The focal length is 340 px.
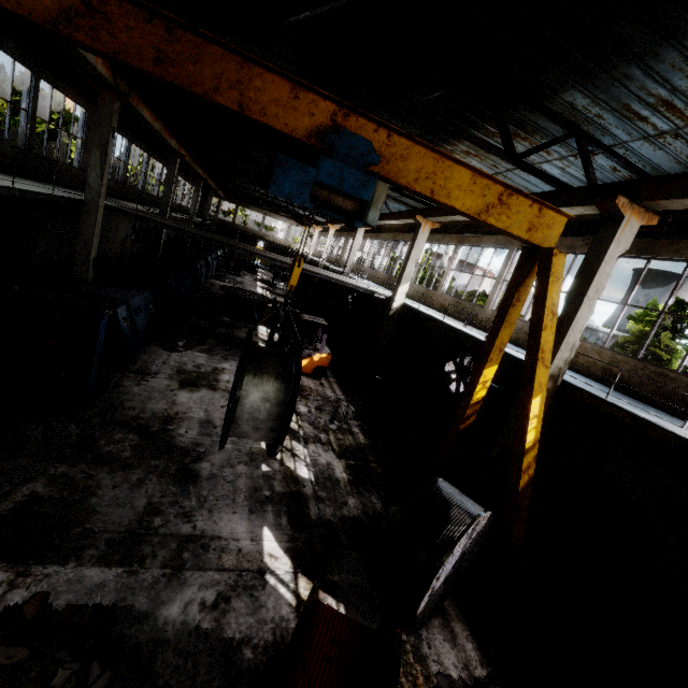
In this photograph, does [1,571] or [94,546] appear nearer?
[1,571]

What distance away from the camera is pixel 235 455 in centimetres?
800

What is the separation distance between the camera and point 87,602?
4.31m

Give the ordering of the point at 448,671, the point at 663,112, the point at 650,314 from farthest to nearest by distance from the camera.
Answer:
1. the point at 650,314
2. the point at 663,112
3. the point at 448,671

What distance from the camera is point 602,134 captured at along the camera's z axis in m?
8.02

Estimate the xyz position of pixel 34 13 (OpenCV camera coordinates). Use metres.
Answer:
(-3.60, -3.85, 4.00)

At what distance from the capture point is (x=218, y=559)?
17.8 feet

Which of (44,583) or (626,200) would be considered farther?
(626,200)

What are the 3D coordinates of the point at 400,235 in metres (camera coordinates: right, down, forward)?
(4.08, -7.82, 24.89)

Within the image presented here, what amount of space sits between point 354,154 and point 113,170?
163 feet

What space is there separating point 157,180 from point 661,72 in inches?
1273

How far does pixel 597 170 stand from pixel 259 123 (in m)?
9.74

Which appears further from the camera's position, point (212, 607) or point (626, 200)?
point (626, 200)

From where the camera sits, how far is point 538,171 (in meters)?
8.10

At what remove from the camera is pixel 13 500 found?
207 inches

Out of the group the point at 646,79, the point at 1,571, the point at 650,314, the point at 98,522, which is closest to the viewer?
the point at 1,571

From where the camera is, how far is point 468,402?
328 inches

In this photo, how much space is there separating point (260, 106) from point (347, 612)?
7.55 metres

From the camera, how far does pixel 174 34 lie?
4352mm

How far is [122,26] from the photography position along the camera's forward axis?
13.8 ft

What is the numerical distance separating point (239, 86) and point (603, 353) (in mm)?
10630

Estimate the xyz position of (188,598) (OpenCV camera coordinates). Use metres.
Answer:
(-2.14, 3.50, 4.74)

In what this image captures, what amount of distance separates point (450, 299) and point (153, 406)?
44.8 feet
